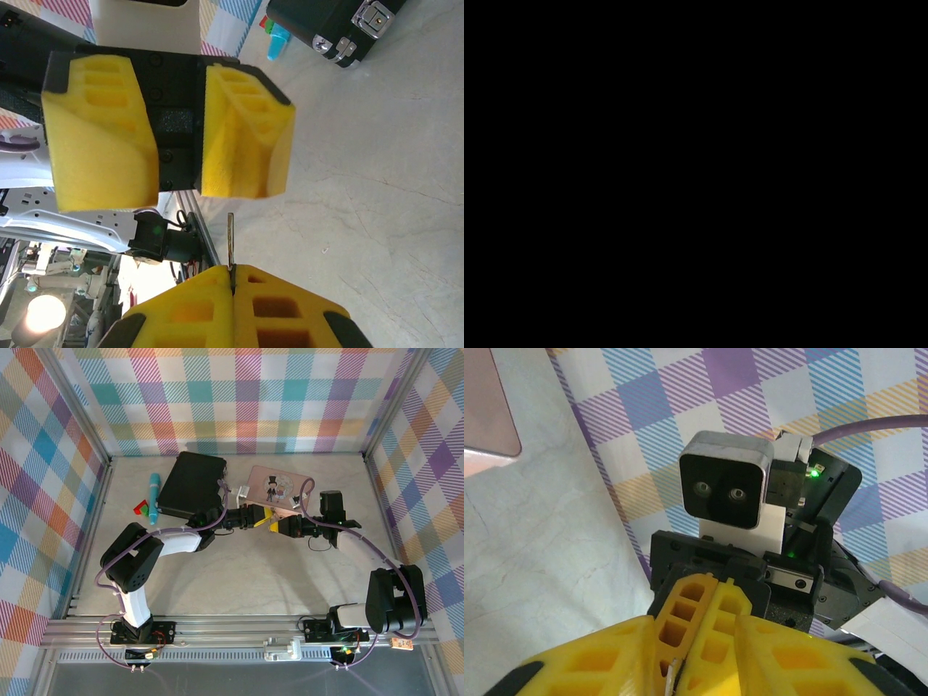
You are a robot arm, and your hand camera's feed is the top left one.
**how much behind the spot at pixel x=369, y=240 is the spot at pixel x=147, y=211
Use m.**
0.291 meters.

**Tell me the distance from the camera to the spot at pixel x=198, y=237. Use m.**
0.585 meters or so.

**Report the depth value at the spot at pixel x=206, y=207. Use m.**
It's roughly 0.612 meters from the lens.

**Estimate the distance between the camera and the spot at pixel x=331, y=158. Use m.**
I'd say 0.328 meters.

